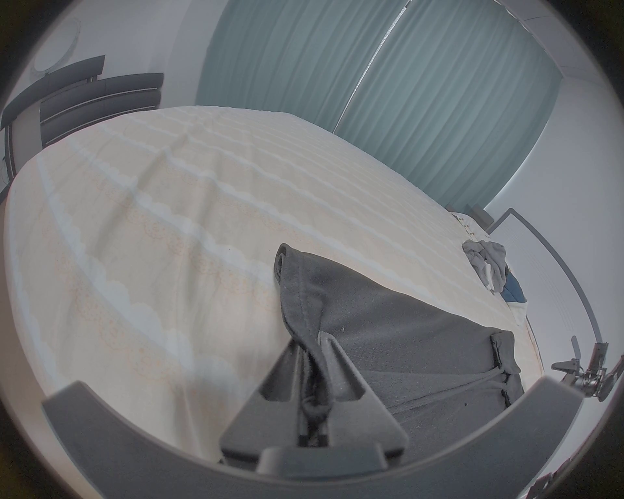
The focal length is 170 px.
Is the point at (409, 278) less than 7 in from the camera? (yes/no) no
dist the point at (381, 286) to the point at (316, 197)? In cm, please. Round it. 15
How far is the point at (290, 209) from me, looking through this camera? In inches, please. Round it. 8
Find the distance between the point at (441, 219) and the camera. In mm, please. 662
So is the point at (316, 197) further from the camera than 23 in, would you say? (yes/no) no
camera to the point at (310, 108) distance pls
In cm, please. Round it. 122
